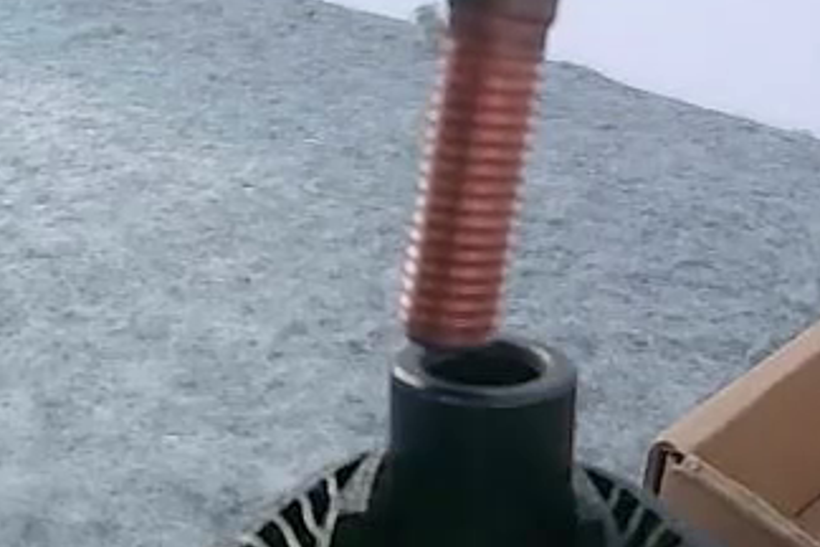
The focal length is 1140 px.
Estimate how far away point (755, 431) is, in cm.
20.0
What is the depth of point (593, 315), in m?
0.306
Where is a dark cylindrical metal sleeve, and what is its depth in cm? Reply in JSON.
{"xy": [472, 500], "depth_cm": 11.0}
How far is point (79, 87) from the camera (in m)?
0.429
